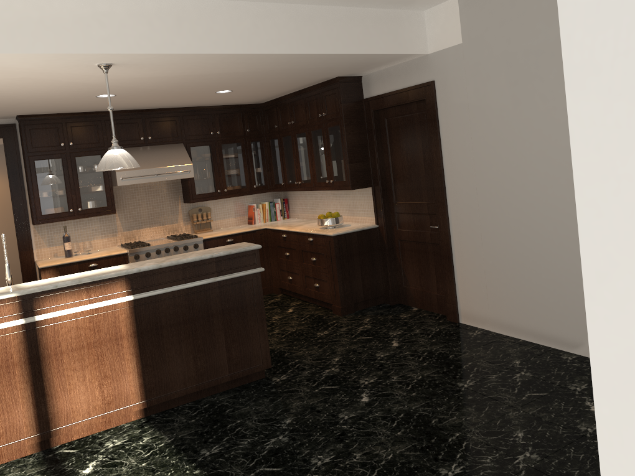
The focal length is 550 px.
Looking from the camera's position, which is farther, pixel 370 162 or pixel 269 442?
pixel 370 162

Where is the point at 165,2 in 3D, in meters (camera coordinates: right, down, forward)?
(-1.09, -1.69, 3.81)

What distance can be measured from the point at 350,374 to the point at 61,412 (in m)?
2.08

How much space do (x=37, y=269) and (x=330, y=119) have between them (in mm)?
3898

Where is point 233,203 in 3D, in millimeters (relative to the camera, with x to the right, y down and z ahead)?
(-1196, -497, 7780)

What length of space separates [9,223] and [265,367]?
7104 mm

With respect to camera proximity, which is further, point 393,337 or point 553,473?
point 393,337

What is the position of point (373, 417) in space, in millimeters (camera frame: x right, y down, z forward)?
(368, 1163, 3715)

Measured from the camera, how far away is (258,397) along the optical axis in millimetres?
4221

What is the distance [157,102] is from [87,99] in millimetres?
960

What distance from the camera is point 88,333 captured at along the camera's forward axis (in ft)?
12.5

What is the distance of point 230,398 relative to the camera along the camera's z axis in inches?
168

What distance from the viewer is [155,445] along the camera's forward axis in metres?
3.69

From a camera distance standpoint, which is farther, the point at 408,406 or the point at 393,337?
the point at 393,337

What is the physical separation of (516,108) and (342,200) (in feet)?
9.23

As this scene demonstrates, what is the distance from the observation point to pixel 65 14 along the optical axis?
349 centimetres

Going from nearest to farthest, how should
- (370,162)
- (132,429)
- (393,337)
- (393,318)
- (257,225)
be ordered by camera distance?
(132,429) → (393,337) → (393,318) → (370,162) → (257,225)

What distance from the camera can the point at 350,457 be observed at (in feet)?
10.7

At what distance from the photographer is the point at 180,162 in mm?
6800

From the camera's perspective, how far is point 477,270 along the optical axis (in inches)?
200

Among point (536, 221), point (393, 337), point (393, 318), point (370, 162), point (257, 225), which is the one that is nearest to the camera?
point (536, 221)

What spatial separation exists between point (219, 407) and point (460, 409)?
5.60 feet

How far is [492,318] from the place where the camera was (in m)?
5.02
